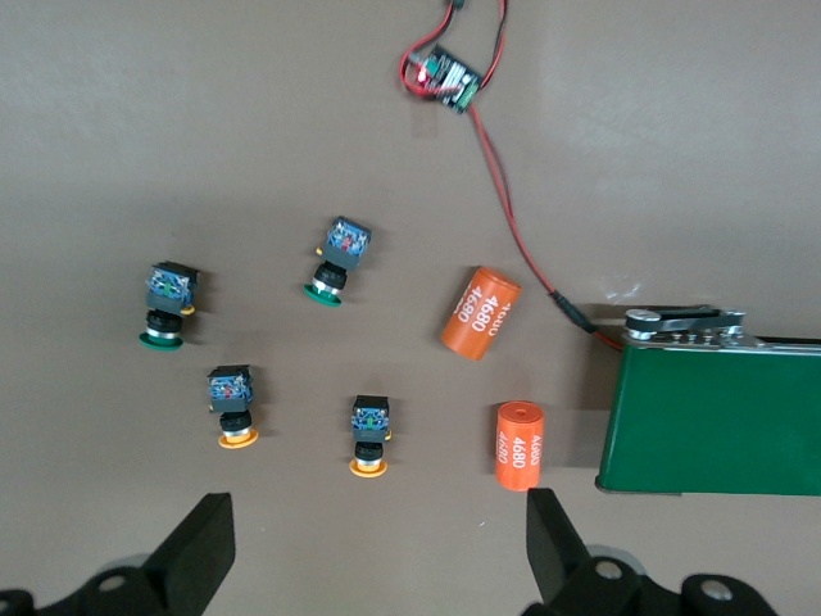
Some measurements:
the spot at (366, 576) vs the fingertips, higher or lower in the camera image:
lower
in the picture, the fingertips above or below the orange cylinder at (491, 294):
below
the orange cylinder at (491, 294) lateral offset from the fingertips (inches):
right: 3.1
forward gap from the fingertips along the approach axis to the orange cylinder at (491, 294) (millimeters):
286
